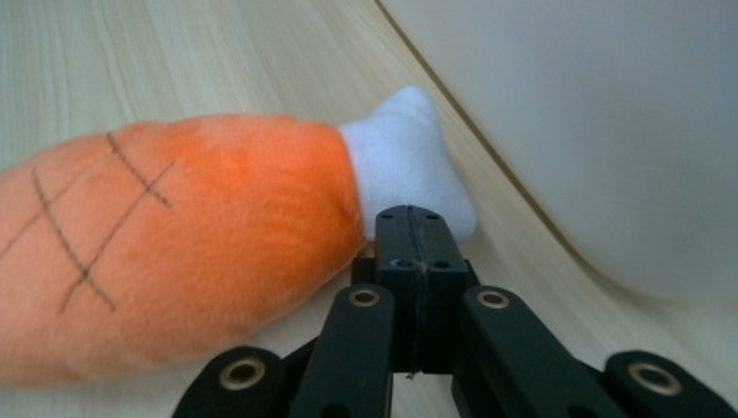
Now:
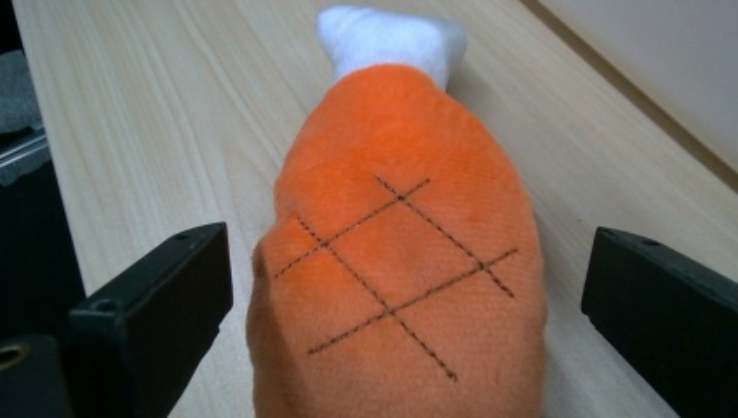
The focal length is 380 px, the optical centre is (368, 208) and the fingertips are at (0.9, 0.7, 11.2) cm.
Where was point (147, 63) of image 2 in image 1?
[46, 48]
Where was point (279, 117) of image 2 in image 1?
[153, 108]
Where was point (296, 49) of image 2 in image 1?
[189, 53]
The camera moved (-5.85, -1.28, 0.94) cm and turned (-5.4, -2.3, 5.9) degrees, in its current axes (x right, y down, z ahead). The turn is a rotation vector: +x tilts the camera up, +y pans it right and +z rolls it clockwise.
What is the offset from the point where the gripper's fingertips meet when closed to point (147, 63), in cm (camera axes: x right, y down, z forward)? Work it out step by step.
Same point in image 1: (46, 48)
Lens distortion: small
Without the rotation = (46, 48) rotated by (5.4, 2.3, -5.9) degrees = (43, 45)
Shift in x = 43 - 147 = -104 px
Pixels from centre = 43 - 368 = -325 px
Depth = (focal length * move right - pixels from centre * move ahead) / shift = (380 * (-5.85) - (-325) * 0.94) / (-104) = (-2223 - (-305.5)) / (-104) = -1917.5 / (-104) = 18.4 cm
Right of the camera = (x - centre x) * depth / focal length = (147 - 368) * 18.4 / 380 = -10.7 cm
Down from the camera = (y - centre y) * depth / focal length = (63 - 208) * 18.4 / 380 = -7.0 cm
From the fingertips = (right, down, depth) - fingertips = (-10.7, -7.0, 18.4) - (0.9, 0.7, 11.2) = (-11.6, -7.7, 7.2) cm
Is that point where the fingertips would close? no
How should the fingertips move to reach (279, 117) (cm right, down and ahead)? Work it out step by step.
Same point in image 1: (153, 108)
Lens distortion: small
Without the rotation = (153, 108) rotated by (5.4, 2.3, -5.9) degrees = (156, 94)
Shift in x = 156 - 279 = -123 px
Pixels from centre = 156 - 368 = -212 px
Depth = (focal length * move right - pixels from centre * move ahead) / shift = (380 * (-5.85) - (-212) * 0.94) / (-123) = (-2223 - (-199.28)) / (-123) = -2023.72 / (-123) = 16.5 cm
Right of the camera = (x - centre x) * depth / focal length = (279 - 368) * 16.5 / 380 = -3.9 cm
Down from the camera = (y - centre y) * depth / focal length = (117 - 208) * 16.5 / 380 = -4.0 cm
From the fingertips = (right, down, depth) - fingertips = (-3.9, -4.0, 16.5) - (0.9, 0.7, 11.2) = (-4.8, -4.7, 5.3) cm
Is that point where the fingertips would close? no
